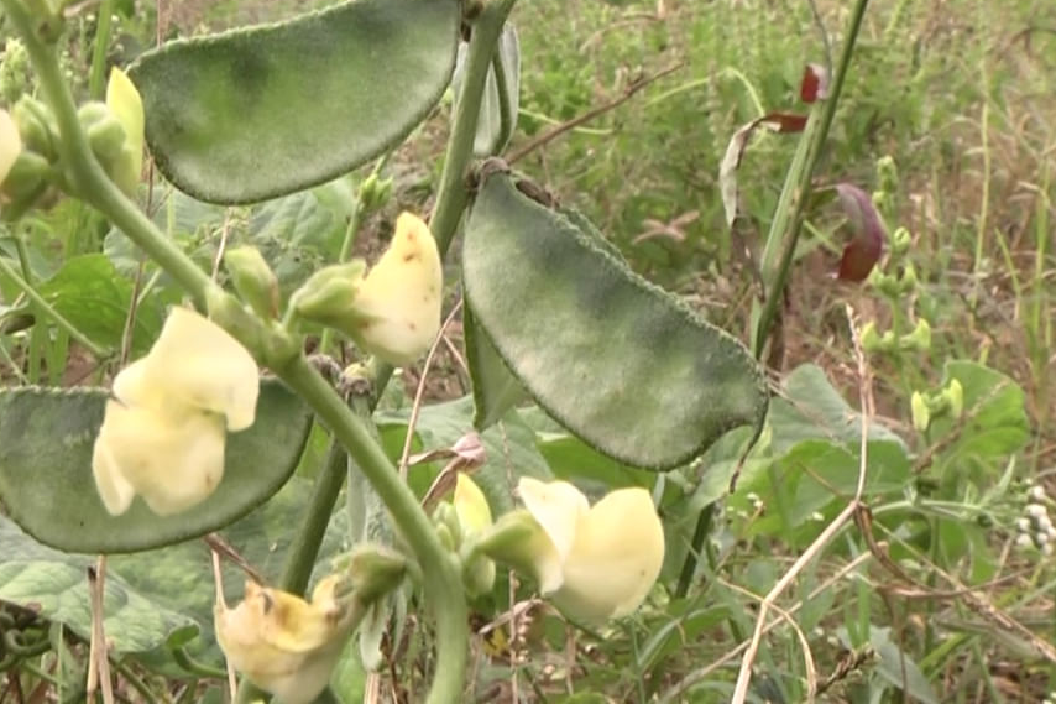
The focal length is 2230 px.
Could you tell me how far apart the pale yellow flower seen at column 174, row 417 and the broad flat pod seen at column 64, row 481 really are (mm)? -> 46
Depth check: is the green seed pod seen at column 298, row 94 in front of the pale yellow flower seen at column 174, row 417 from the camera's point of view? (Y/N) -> N
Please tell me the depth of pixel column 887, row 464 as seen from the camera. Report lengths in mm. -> 556
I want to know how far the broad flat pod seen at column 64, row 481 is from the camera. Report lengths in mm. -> 330
